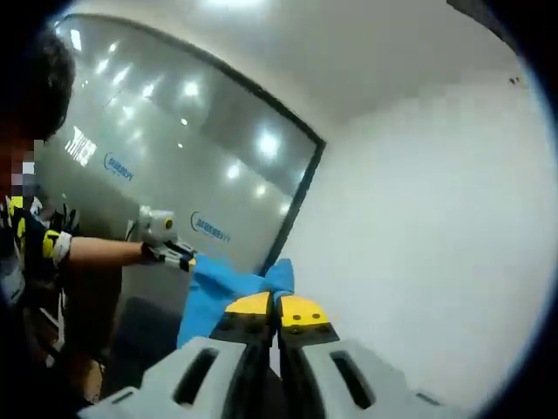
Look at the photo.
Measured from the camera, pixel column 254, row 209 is 45 in away.
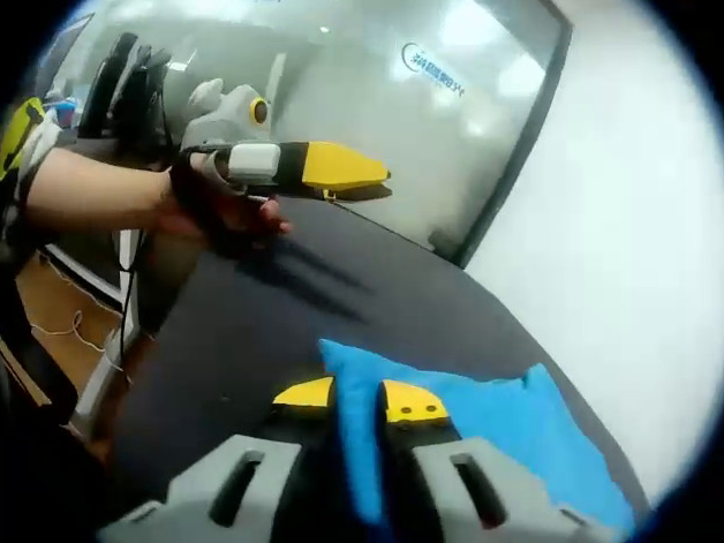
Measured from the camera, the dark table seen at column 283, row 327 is 6 in away.
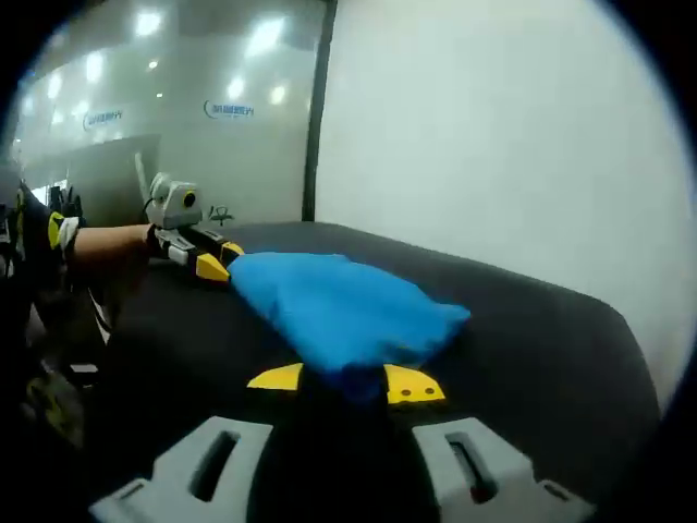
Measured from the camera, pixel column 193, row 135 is 28 in away.
